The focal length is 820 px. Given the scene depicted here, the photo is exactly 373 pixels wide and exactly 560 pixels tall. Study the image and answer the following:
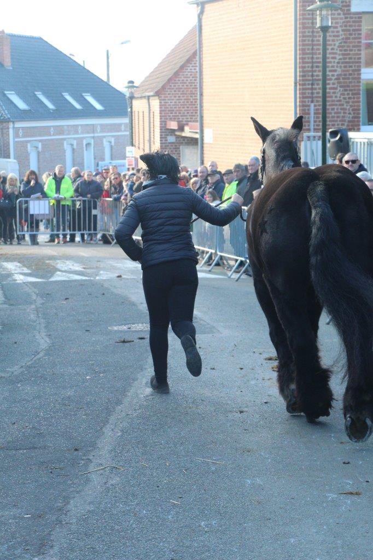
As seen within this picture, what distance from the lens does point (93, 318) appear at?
10.8 meters

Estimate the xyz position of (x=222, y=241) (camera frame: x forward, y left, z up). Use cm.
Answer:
(1594, -70, 75)

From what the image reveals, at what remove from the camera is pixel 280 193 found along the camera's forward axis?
575 centimetres

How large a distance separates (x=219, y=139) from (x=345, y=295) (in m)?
20.5

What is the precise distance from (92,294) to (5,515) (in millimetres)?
8541

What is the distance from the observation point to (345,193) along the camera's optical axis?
555cm

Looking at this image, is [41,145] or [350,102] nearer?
[350,102]

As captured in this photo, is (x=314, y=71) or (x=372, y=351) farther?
(x=314, y=71)

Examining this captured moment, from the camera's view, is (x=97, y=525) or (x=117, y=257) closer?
(x=97, y=525)

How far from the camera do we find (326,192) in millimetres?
5520

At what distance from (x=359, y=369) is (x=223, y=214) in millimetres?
2246

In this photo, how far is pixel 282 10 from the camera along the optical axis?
20.4m

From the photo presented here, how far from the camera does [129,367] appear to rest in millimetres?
8016

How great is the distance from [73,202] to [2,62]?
43.9 m

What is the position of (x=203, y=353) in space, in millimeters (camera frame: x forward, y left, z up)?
(8609, -181, -767)

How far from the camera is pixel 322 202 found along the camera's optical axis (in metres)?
5.44

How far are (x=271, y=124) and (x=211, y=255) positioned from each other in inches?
232

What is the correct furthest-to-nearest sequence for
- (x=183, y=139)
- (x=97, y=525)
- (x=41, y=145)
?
(x=41, y=145), (x=183, y=139), (x=97, y=525)

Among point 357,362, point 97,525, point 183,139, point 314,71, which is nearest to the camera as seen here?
point 97,525

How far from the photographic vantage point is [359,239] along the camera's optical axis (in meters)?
5.54

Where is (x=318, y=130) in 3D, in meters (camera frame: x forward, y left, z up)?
(19.53, -3.15, 3.56)

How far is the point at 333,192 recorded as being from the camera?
218 inches

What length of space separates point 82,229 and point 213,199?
755 centimetres
